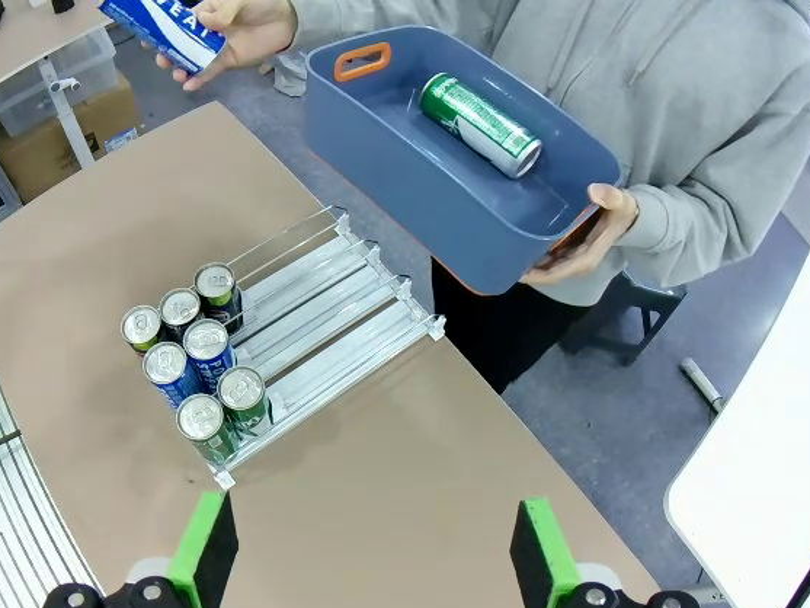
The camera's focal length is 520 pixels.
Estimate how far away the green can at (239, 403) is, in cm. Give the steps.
Real span ≈ 5.0 cm
Edge pixels: (225, 411), (266, 391)
Span in pixels = sqrt((266 - 225)^2 + (411 - 391)^2) = 46 px
Distance from the camera = focal length * real span / span in pixels = 520 * 5.0 / 46 = 56.5 cm
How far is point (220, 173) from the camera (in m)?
0.85
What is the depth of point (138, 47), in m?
2.30
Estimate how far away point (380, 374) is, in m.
0.73
